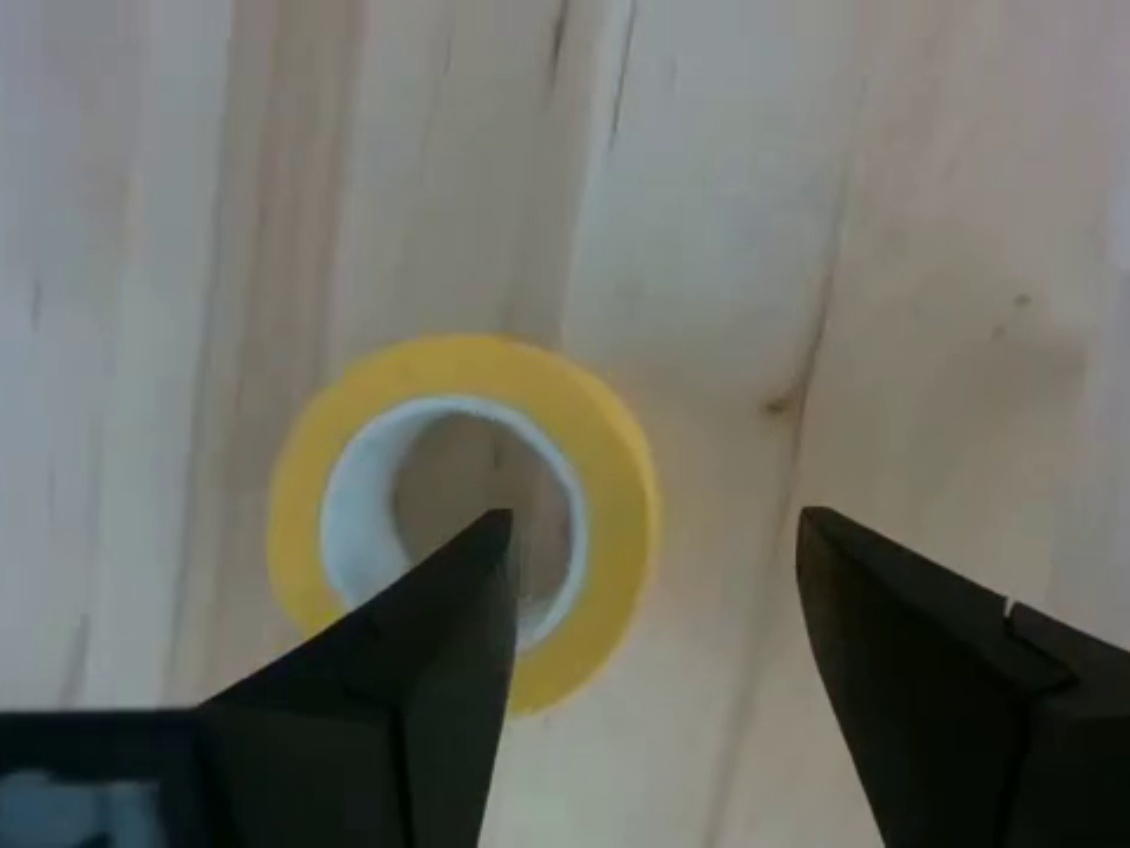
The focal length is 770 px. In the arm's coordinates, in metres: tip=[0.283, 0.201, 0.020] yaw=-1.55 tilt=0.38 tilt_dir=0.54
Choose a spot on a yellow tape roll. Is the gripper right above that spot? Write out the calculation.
Yellow tape roll: pixel (620, 514)
Going straight down, the gripper lands at: (695, 521)
Error right in the picture ≈ -0.010 m
Error up in the picture ≈ 0.004 m
Picture right, in the arm's axes = (cos(yaw), sin(yaw)) = (cos(-1.55), sin(-1.55)) = (0.021, -1.000)
Picture up, in the arm's axes = (-sin(yaw), cos(yaw)) = (1.000, 0.021)
Move = error right · picture right + error up · picture up = -0.010 · (0.021, -1.000) + 0.004 · (1.000, 0.021) = (0.004, 0.010) m
Goal = tip + move = (0.283, 0.201) + (0.004, 0.010) = (0.287, 0.211) m
Length of the move = √(0.004² + 0.010²) = 0.011 m
Lined up (within 0.02 m)? 0.011 < 0.02, so yes
